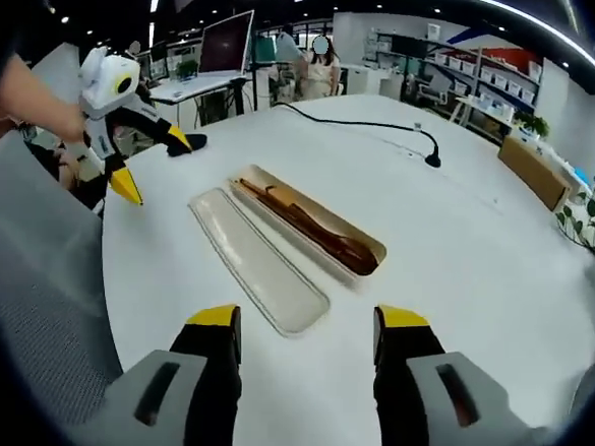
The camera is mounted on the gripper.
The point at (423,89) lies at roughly 3.536 m from the camera.
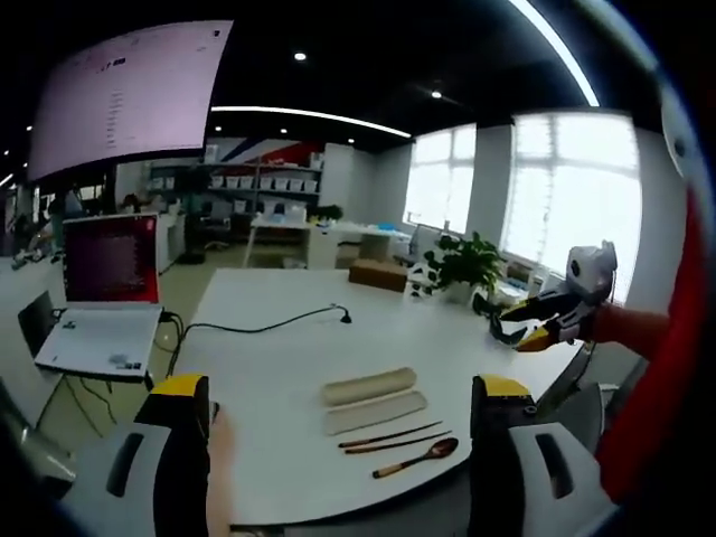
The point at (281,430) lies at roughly 0.366 m from the camera.
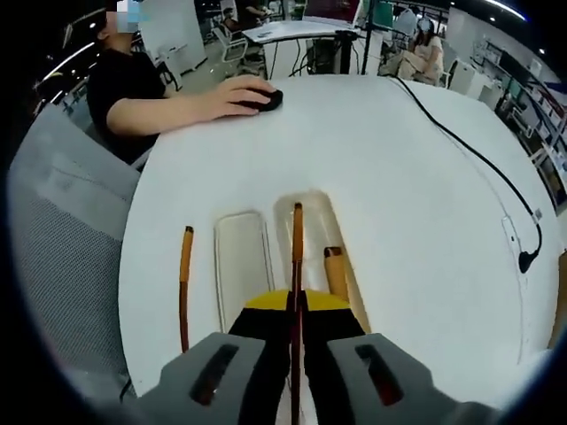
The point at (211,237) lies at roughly 0.183 m from the camera.
